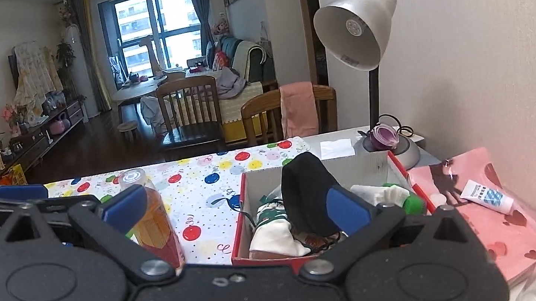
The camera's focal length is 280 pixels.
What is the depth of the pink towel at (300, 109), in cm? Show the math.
Real size: about 15.5 cm
Endpoints: (281, 111), (315, 108)
Apparent size = sqrt((315 - 281)^2 + (111 - 108)^2) = 34 px
Distance from the camera = focal length * real size / apparent size = 280 * 15.5 / 34 = 127.6 cm
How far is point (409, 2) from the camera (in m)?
0.584
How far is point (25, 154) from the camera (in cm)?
243.8
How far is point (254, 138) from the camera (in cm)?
121.0
